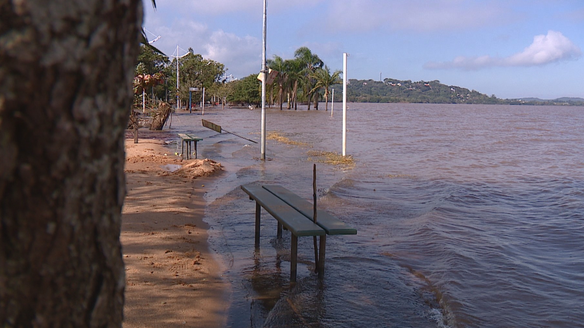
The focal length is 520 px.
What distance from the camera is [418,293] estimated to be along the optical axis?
17.3ft

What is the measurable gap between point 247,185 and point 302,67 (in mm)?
72393

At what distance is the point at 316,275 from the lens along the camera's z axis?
5420 mm

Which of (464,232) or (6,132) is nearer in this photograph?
(6,132)

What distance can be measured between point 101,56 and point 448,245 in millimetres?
6622

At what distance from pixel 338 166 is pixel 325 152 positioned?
13.9 ft

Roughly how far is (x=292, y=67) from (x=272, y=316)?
74.2 meters

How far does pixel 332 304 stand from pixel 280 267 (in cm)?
105

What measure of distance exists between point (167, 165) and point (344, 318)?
9.08m

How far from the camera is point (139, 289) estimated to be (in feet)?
14.7

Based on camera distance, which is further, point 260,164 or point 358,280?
point 260,164

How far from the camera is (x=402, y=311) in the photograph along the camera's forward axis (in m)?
4.72

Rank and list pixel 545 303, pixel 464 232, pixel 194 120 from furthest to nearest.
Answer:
pixel 194 120
pixel 464 232
pixel 545 303

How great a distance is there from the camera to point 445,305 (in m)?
4.96

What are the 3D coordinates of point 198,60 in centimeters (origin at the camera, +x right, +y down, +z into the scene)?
(-1274, -1414, 7159)

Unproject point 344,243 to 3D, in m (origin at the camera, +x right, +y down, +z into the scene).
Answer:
(0.69, 1.06, 6.86)

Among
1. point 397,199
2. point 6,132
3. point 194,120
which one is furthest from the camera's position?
point 194,120

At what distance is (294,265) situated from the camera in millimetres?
5014

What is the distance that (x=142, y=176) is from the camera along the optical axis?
10629 millimetres

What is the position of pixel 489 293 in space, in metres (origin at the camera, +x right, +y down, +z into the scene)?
(2.06, 1.36, 5.40)

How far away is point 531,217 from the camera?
31.1 ft

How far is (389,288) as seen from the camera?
17.2ft

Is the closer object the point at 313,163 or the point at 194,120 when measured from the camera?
the point at 313,163
